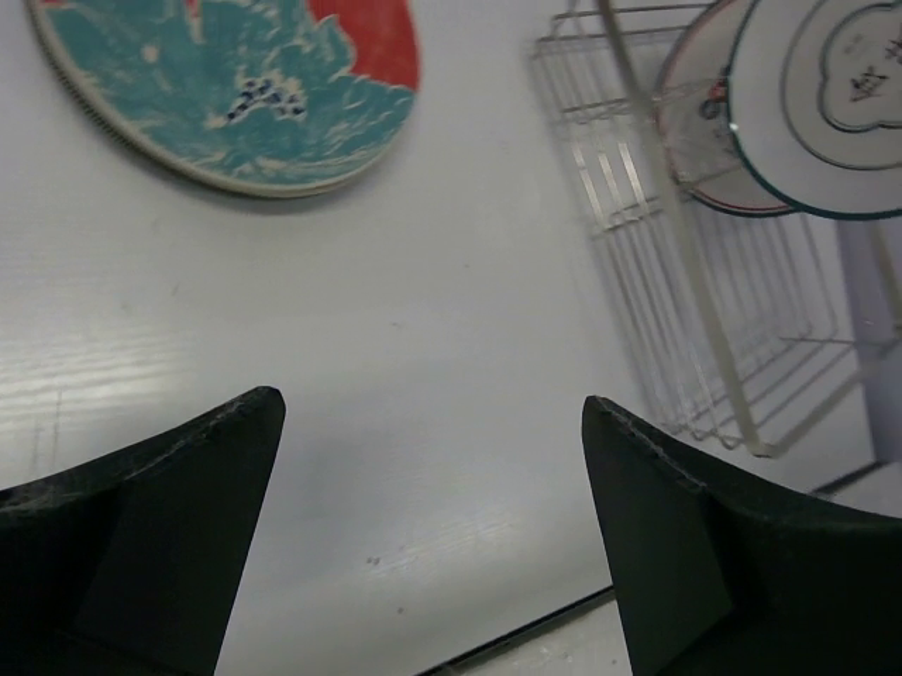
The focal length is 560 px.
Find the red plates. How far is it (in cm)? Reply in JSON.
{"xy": [240, 83], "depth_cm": 32.3}
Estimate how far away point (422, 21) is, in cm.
43.3
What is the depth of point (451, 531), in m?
0.396
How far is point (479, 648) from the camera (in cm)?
39.7
